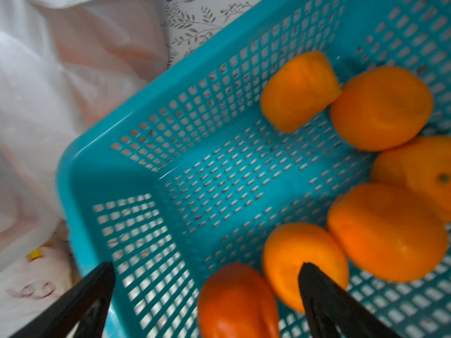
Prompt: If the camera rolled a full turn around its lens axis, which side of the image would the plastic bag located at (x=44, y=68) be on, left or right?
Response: left

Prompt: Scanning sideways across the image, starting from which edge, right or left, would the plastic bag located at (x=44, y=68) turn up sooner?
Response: left

